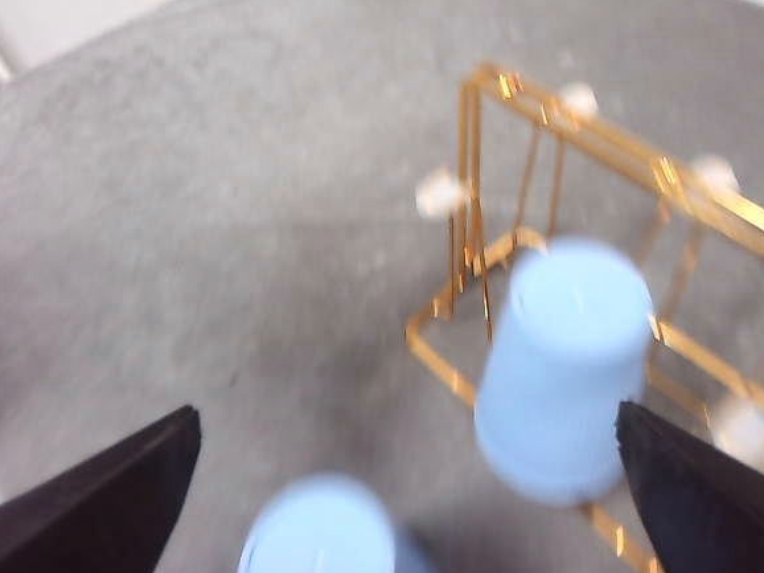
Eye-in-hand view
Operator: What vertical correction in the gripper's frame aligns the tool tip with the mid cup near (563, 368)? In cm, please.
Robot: 4.7 down
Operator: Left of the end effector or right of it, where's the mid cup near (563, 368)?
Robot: right
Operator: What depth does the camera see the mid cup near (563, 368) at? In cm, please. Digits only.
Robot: 23.9
